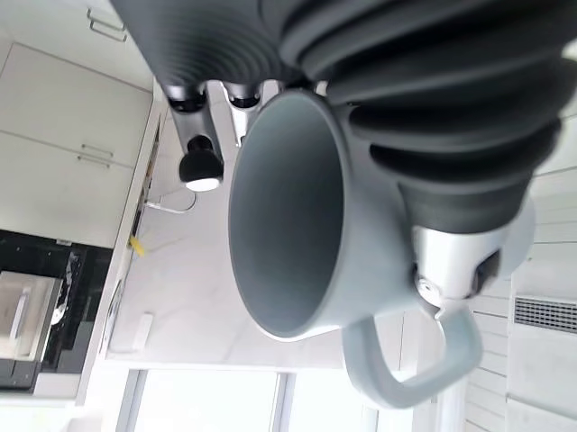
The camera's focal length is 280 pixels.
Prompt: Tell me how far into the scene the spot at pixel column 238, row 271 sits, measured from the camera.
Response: 12.6 centimeters

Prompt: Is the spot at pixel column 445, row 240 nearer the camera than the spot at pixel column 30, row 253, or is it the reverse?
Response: the spot at pixel column 445, row 240

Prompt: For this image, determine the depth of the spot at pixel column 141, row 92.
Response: 135.5 centimeters

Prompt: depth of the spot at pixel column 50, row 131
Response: 120.0 centimeters

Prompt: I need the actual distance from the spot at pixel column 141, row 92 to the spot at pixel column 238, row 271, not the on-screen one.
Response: 157.0 centimeters

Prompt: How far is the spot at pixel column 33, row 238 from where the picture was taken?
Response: 106.2 centimeters

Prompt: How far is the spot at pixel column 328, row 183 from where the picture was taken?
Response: 12.7 centimeters

